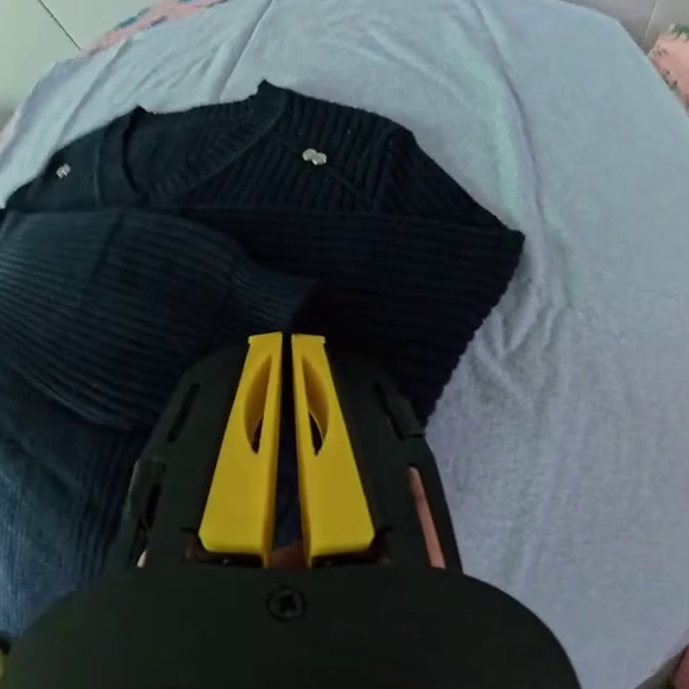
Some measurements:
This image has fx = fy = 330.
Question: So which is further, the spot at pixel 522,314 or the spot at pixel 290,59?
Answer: The spot at pixel 290,59

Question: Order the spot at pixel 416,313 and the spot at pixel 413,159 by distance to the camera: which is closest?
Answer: The spot at pixel 416,313

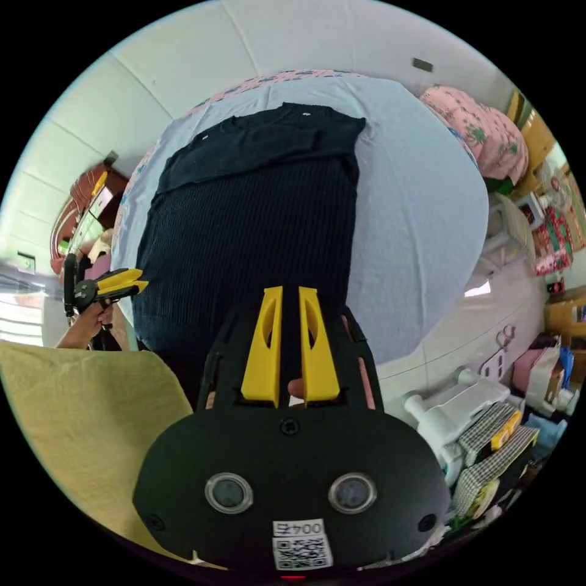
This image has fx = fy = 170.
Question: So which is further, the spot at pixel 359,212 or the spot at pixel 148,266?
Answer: The spot at pixel 148,266

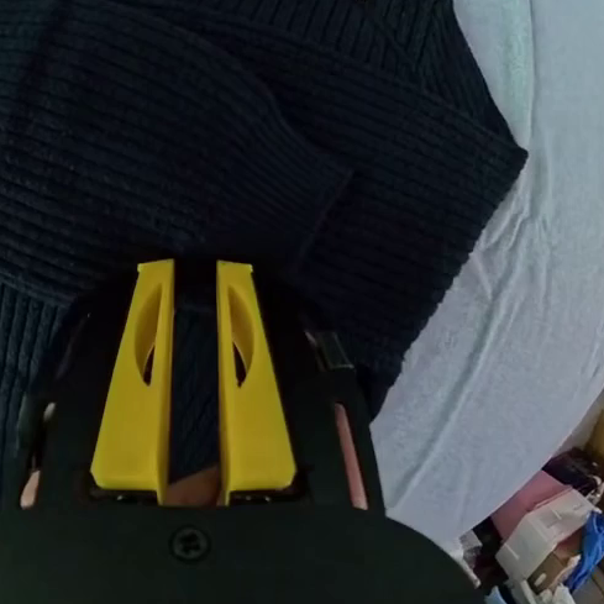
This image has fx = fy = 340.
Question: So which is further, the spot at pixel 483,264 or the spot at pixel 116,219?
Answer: The spot at pixel 483,264

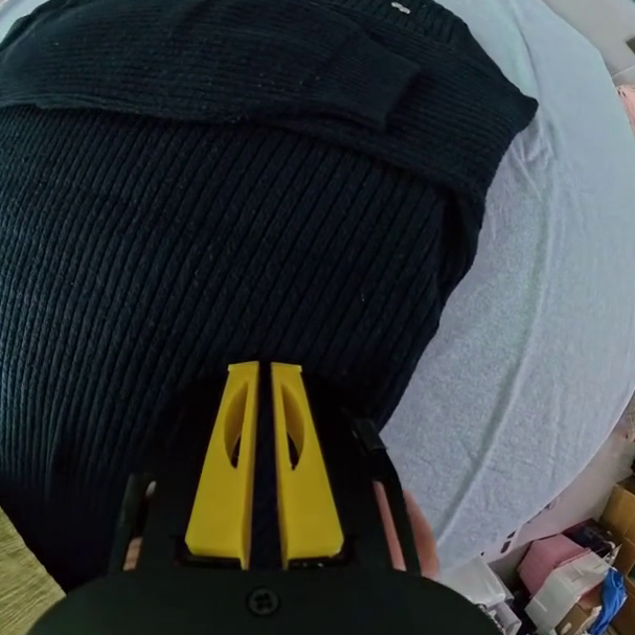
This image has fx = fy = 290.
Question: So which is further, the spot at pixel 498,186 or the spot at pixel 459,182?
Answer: The spot at pixel 498,186

